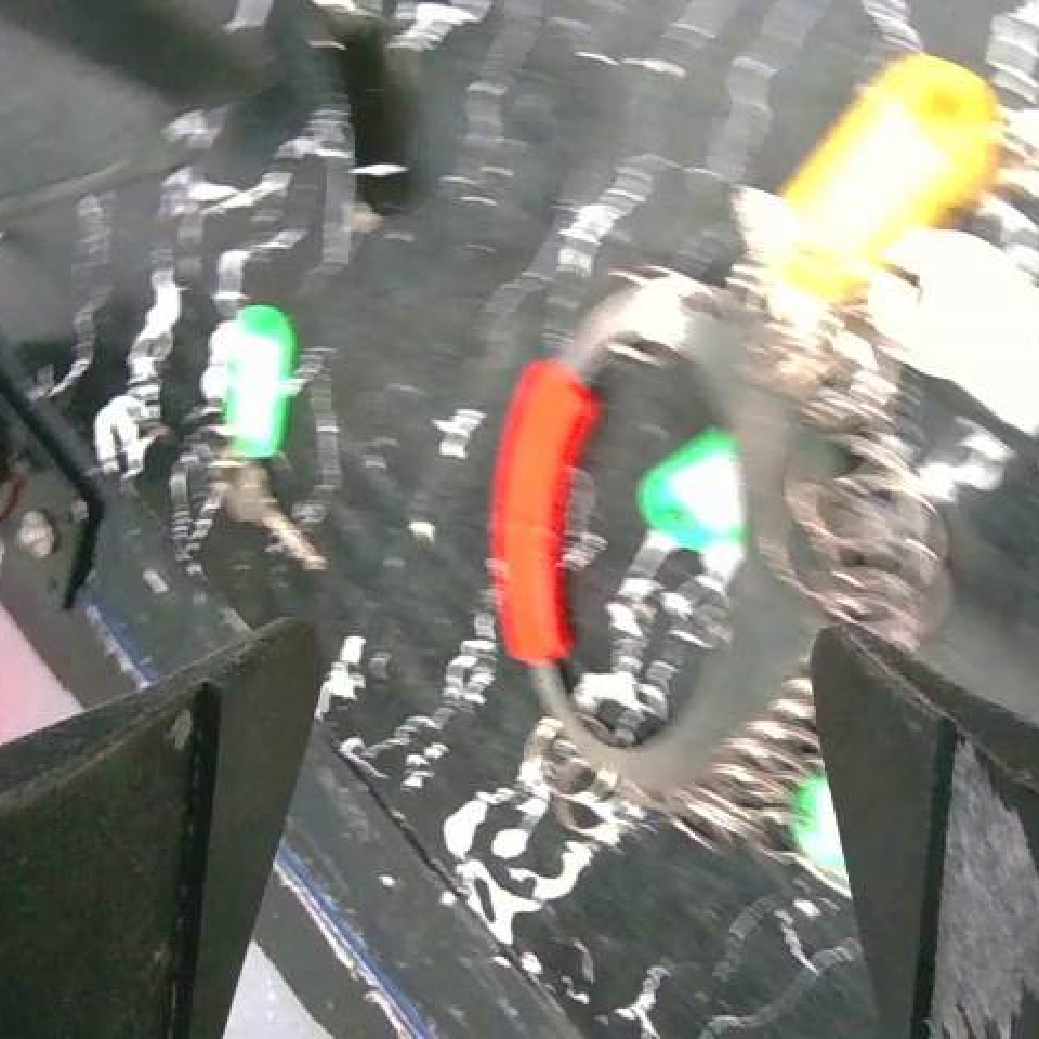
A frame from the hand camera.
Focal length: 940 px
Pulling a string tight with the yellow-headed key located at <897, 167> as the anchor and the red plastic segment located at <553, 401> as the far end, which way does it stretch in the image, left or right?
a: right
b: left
b

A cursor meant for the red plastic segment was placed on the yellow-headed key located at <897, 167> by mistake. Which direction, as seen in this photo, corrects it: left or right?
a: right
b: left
b

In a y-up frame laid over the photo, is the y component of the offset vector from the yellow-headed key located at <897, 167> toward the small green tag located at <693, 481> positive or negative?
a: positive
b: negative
b

